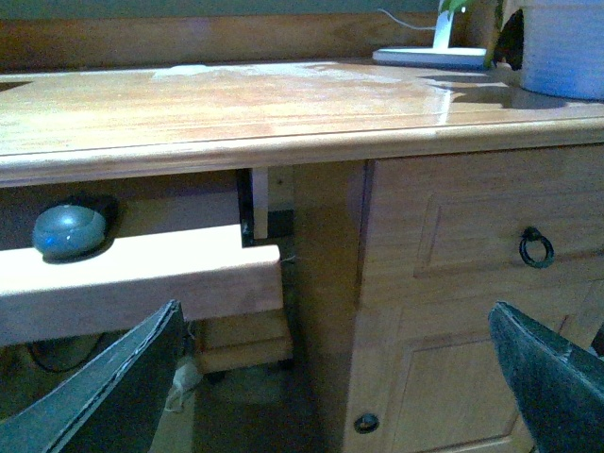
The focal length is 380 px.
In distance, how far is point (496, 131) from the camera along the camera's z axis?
32.7cm

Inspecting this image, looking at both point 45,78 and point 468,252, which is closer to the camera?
point 468,252

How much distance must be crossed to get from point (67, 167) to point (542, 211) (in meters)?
0.448

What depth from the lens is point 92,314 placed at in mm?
279

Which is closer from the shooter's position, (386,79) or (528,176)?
(528,176)

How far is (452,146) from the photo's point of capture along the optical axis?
32.8 centimetres

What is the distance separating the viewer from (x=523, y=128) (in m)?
0.331

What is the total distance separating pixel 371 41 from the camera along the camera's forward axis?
759 mm

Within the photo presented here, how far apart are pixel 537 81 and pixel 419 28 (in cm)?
39.4

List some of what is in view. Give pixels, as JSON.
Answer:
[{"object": "ring handle", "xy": [535, 247]}]

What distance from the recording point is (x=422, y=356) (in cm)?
51.2

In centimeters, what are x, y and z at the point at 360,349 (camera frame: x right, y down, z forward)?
(7.6, 15.3, 48.5)

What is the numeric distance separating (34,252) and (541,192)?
47.5 cm

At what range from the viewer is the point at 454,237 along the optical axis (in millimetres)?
396

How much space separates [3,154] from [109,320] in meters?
0.147

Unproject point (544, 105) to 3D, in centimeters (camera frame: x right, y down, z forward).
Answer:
(25.3, -13.2, 38.9)

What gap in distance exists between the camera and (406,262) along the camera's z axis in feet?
1.334

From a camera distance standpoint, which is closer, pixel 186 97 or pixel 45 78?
pixel 186 97
